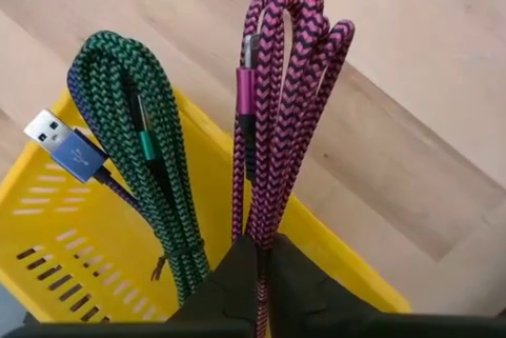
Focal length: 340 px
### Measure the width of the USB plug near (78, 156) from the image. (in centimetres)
around 1.6 centimetres

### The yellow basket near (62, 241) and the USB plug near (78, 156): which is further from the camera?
the yellow basket

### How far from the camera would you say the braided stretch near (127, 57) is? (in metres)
around 0.106 metres

